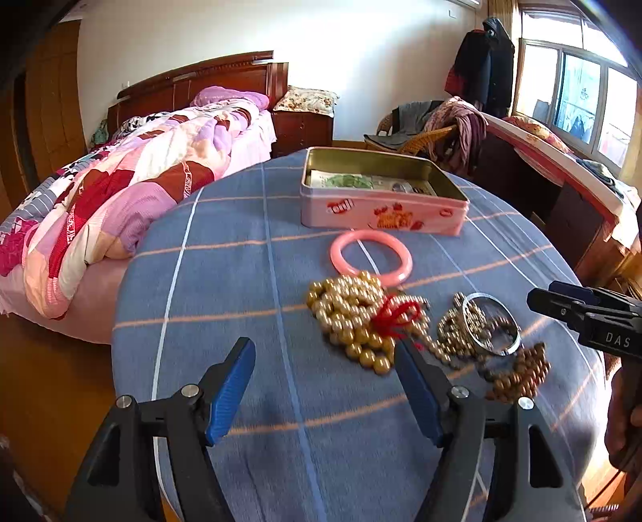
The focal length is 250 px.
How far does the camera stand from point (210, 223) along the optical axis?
9.90 inches

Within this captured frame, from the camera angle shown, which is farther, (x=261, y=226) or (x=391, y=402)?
(x=261, y=226)

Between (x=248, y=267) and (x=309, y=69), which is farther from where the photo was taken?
(x=309, y=69)

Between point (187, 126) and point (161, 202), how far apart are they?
20.09 inches

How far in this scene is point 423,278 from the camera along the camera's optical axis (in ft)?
0.708

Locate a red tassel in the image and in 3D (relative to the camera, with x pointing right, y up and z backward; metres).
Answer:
[396, 317], at (0.047, -0.026, -0.153)

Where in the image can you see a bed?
(141, 181)

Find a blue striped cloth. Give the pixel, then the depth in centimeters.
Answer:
[241, 282], 20.0 centimeters

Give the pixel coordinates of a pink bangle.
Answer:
(370, 257)

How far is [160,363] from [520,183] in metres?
1.848

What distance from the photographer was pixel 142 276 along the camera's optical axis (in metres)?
0.189

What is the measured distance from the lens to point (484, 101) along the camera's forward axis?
4.405ft

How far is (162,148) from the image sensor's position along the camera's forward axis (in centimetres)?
62.3

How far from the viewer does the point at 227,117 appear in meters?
0.949

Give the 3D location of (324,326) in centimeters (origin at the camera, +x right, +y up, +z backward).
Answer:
(0.0, -3.1, -15.5)

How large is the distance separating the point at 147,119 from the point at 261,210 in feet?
7.122

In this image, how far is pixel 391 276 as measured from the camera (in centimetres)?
20.7

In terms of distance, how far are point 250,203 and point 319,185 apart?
103mm

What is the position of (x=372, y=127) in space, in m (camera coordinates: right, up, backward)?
(0.496, 1.537, -2.172)

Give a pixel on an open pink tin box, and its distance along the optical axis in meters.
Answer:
[381,213], 0.252 meters

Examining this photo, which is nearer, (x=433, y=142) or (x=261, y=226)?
(x=261, y=226)

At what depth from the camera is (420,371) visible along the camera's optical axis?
0.084m
